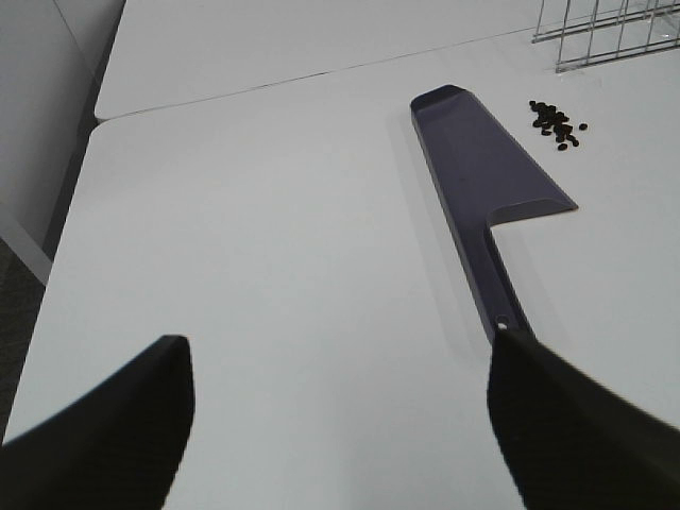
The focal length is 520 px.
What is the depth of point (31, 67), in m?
0.684
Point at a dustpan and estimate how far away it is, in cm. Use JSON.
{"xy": [482, 175], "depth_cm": 52.9}
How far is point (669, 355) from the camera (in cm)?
38.0
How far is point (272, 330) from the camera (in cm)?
43.9
